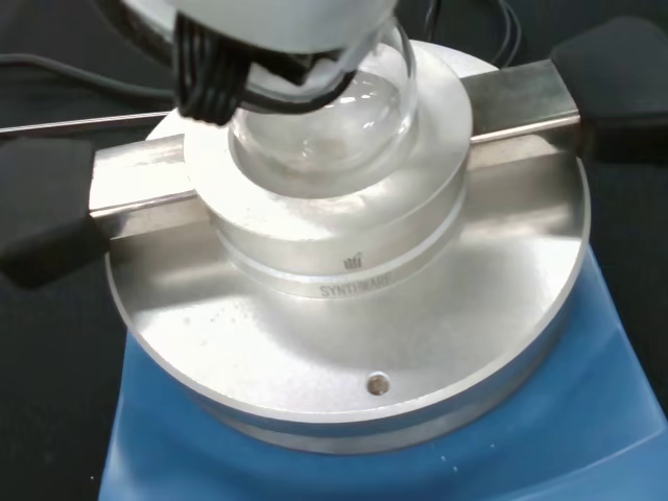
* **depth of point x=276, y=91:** 12.8 cm
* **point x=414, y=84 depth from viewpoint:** 16.7 cm
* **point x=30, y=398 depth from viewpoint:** 26.1 cm
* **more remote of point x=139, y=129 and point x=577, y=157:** Point x=139, y=129
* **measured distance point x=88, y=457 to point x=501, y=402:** 15.9 cm
